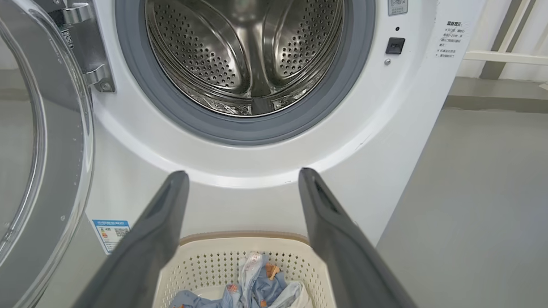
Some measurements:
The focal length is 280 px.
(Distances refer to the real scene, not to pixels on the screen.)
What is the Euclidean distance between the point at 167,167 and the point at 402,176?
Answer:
roughly 0.381 m
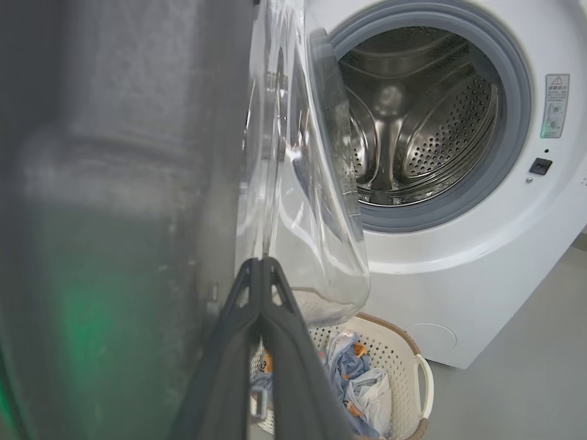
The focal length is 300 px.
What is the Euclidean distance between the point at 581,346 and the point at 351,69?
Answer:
roughly 0.867 m
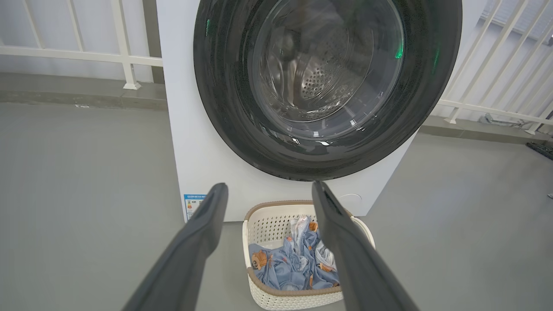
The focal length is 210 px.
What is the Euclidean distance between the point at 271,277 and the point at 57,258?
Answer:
roughly 0.479 m
